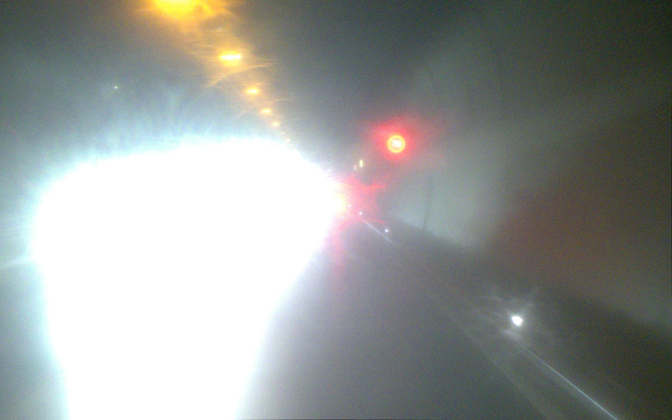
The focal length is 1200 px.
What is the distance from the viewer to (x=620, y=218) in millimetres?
13127

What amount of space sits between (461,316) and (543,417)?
5.61m

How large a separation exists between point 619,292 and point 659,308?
1.62 meters

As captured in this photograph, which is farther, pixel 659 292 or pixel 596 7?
pixel 596 7

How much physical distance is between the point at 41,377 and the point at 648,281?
589cm

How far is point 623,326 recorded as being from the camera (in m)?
11.6

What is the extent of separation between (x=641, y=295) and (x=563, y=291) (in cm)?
371

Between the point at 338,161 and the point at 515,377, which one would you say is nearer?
the point at 515,377

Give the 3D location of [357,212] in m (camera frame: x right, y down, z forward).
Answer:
(0.69, 0.21, 34.84)

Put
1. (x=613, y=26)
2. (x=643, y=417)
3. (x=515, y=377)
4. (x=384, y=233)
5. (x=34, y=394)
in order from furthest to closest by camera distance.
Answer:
1. (x=384, y=233)
2. (x=613, y=26)
3. (x=515, y=377)
4. (x=34, y=394)
5. (x=643, y=417)

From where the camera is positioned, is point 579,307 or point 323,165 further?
point 323,165

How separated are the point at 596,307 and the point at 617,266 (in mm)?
514

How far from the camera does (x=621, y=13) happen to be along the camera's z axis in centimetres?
1268

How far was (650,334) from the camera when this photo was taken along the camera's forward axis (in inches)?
427

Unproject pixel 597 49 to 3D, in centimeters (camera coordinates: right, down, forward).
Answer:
(312, -183, 1417)

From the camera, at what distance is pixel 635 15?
39.8ft

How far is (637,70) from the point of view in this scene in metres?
12.9

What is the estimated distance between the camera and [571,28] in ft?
50.1

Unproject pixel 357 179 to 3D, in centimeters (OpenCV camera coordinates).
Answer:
(68, -78, 3493)

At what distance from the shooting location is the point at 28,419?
25.3 ft

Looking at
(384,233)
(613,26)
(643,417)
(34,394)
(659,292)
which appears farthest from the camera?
(384,233)

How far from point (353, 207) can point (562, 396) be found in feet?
86.5

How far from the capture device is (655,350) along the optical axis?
32.6 ft
